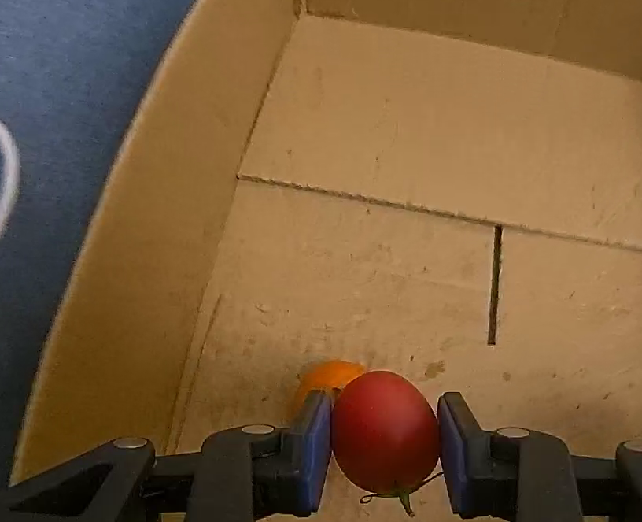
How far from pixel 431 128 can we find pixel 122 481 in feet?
0.882

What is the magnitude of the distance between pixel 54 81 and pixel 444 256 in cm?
19.3

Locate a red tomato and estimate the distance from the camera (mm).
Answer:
(385,431), 129 mm

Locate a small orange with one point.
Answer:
[329, 375]

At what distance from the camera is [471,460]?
0.336 feet

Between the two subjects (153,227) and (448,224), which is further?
(448,224)

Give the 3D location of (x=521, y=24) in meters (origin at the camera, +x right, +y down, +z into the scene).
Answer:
(0.120, -0.146, 0.323)

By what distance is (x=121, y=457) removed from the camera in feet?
0.310

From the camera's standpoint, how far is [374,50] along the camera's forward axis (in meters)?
0.339

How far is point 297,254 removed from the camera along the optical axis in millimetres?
281

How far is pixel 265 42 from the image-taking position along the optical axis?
0.997 feet

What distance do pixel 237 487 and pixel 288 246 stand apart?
0.205m

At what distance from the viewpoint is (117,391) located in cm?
19.3

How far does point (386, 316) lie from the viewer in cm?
26.6

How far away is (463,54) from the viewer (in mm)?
338

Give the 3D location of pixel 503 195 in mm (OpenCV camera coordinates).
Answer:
(95, -34, 293)

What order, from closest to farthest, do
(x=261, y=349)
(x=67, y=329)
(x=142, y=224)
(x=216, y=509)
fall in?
(x=216, y=509) < (x=67, y=329) < (x=142, y=224) < (x=261, y=349)

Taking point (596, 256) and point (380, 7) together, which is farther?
point (380, 7)

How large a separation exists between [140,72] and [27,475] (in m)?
0.179
